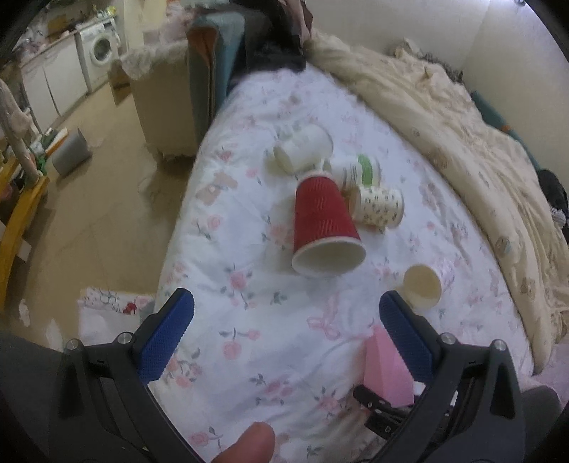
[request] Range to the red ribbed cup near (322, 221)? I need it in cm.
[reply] 23.6
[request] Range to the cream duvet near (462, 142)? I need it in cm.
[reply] 50.6
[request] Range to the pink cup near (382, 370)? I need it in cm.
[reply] 18.8
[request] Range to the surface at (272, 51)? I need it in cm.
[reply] 72.4
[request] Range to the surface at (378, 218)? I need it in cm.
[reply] 30.7
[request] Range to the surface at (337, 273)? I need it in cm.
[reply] 27.8
